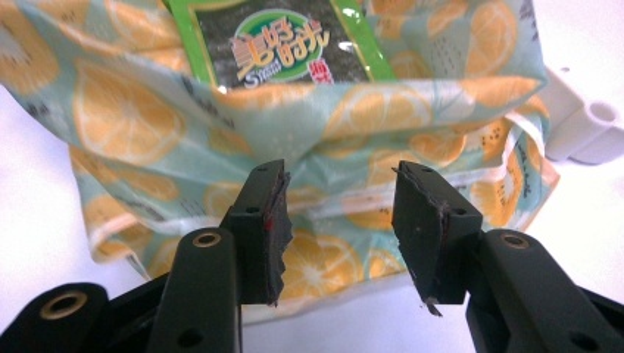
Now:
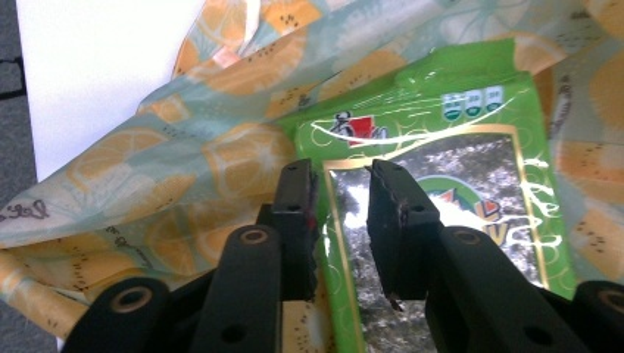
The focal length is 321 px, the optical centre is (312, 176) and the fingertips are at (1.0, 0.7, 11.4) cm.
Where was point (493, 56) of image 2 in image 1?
out of view
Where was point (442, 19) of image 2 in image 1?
out of view
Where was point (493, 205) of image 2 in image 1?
[316, 22]
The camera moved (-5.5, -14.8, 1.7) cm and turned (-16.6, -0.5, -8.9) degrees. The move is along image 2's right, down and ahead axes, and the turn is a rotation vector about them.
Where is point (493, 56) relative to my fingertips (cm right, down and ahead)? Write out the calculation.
Match in image 1: out of view, so can't triangulate
Estimated depth ≈ 14.4 cm
Right of the camera = (x − centre x) × depth / focal length = (493 − 312) × 14.4 / 321 = 8.1 cm
Down from the camera = (y − centre y) × depth / focal length = (56 − 176) × 14.4 / 321 = -5.4 cm
Offset = (right, down, depth) − fingertips = (8.1, -5.4, 14.4) − (1.0, 0.7, 11.4) = (7.1, -6.1, 3.0) cm
Between the fingers? no
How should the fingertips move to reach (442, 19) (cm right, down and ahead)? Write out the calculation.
Match in image 1: out of view, so can't triangulate
Estimated depth ≈ 13.6 cm
Right of the camera = (x − centre x) × depth / focal length = (442 − 312) × 13.6 / 321 = 5.5 cm
Down from the camera = (y − centre y) × depth / focal length = (19 − 176) × 13.6 / 321 = -6.7 cm
Offset = (right, down, depth) − fingertips = (5.5, -6.7, 13.6) − (1.0, 0.7, 11.4) = (4.5, -7.4, 2.2) cm
Between the fingers? no
